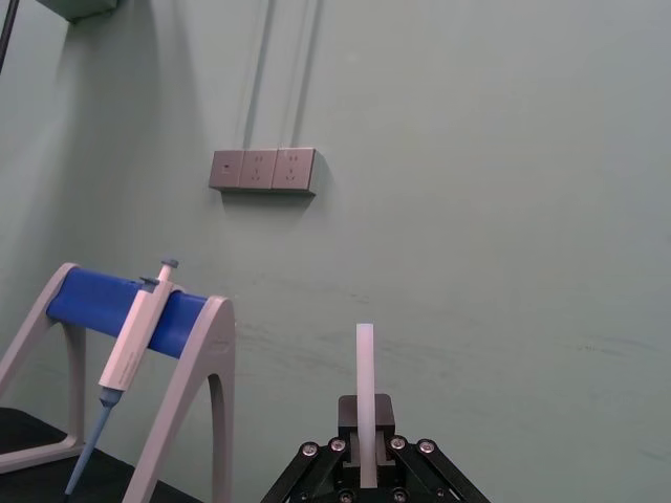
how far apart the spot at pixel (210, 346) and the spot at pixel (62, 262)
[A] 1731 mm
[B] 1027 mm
[B] 1027 mm
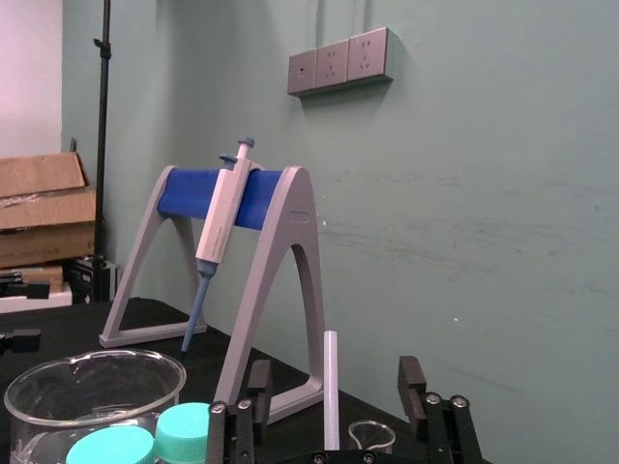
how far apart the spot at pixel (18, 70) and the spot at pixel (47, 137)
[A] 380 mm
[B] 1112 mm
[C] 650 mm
[A] 380 mm
